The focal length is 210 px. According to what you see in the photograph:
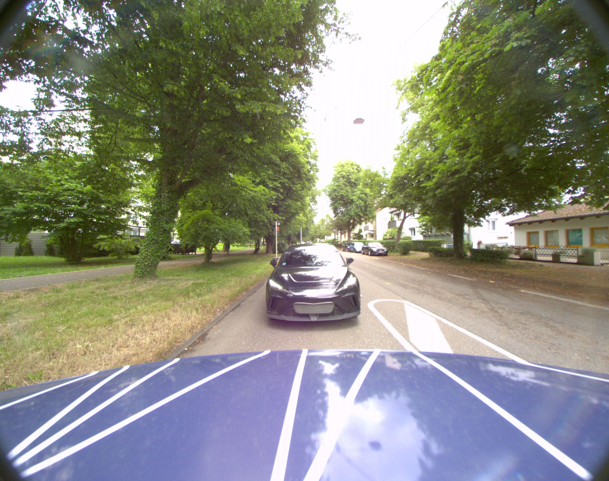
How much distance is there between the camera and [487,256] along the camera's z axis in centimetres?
1141

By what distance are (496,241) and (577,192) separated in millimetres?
13385

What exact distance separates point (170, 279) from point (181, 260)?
9.80 metres

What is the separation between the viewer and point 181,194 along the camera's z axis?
6.61 metres

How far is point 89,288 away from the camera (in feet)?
22.4

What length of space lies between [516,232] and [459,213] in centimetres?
831

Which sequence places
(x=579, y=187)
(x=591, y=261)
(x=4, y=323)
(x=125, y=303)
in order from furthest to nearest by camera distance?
(x=591, y=261), (x=579, y=187), (x=125, y=303), (x=4, y=323)

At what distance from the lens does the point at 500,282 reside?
803 centimetres

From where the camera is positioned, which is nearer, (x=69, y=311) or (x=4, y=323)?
(x=4, y=323)

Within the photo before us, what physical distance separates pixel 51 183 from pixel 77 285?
8.09 metres

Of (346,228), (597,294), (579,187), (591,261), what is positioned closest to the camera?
(597,294)

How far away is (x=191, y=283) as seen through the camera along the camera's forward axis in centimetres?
758

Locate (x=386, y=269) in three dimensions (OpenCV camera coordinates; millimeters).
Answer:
(4617, 1499, 12206)

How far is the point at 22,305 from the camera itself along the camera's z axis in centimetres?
515

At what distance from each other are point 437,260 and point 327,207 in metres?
27.5

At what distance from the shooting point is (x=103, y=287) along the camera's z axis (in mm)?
7031

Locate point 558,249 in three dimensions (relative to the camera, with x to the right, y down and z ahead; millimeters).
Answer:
(17063, 416, 14458)

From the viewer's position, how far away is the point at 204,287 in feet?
21.8

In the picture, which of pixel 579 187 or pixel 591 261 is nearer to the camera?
pixel 579 187

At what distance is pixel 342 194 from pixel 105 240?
34.1 metres

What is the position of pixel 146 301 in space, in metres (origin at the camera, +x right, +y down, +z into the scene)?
(-3.83, 1.41, 5.16)

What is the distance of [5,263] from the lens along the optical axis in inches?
511

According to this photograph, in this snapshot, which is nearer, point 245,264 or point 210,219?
point 210,219
